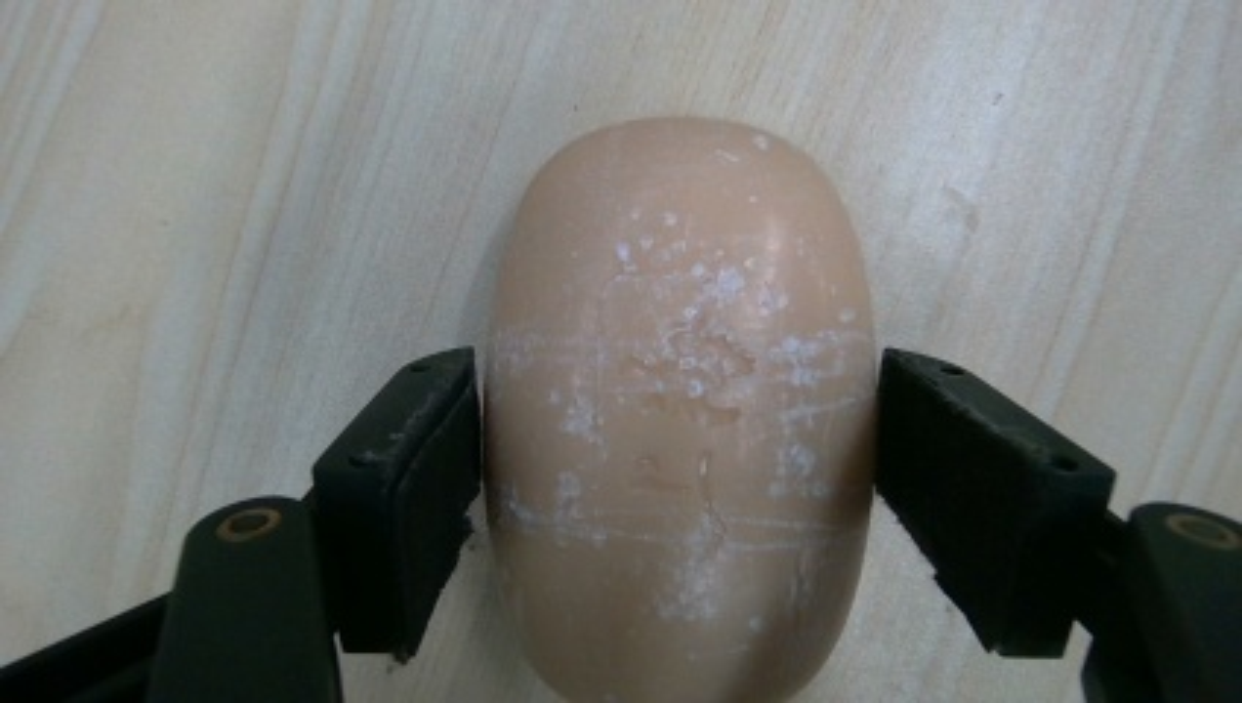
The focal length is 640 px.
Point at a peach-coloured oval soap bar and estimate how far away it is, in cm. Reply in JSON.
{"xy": [683, 347], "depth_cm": 7.6}
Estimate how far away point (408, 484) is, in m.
0.067
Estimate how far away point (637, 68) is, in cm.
11.1
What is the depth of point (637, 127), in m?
0.086
